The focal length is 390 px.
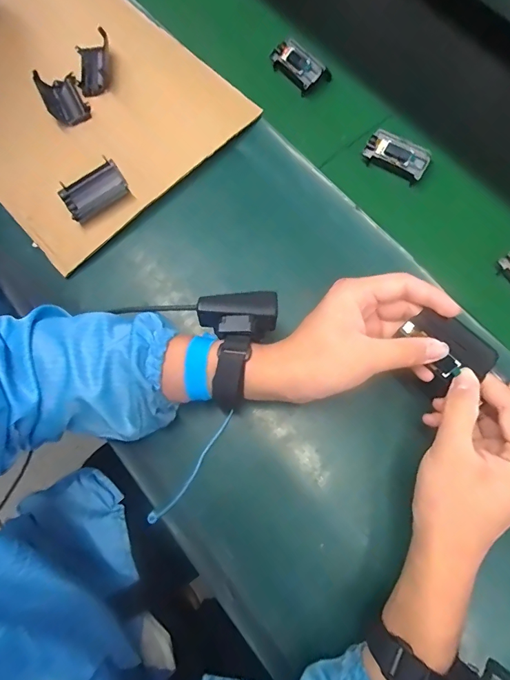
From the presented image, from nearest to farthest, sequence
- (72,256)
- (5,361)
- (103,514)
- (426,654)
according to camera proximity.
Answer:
1. (426,654)
2. (5,361)
3. (72,256)
4. (103,514)

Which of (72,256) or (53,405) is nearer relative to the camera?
(53,405)

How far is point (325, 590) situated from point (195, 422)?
0.612ft

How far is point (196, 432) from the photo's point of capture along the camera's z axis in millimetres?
386

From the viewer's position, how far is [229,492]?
37.5 centimetres

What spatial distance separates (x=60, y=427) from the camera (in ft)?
1.175

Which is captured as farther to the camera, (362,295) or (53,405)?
(53,405)

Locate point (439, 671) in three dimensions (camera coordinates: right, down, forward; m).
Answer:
(0.124, 0.223, 0.265)

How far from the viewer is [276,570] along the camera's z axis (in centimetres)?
35.2

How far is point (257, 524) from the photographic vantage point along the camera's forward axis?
1.200 ft

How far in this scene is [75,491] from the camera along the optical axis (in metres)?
0.497

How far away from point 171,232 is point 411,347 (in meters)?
0.290

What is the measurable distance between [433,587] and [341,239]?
1.044 feet

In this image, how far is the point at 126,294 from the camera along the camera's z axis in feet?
1.409

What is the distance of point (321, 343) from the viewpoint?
305mm

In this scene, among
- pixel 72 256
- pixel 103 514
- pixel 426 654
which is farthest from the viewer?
pixel 103 514

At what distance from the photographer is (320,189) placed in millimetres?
436

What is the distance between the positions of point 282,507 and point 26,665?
213mm

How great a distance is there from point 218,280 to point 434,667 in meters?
0.365

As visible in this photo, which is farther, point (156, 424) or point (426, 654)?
point (156, 424)

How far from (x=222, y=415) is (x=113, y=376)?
11.1 cm

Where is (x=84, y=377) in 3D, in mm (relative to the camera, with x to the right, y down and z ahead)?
(-142, 31, 328)

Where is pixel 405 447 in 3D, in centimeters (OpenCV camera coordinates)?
(13.8, 9.8, 36.0)
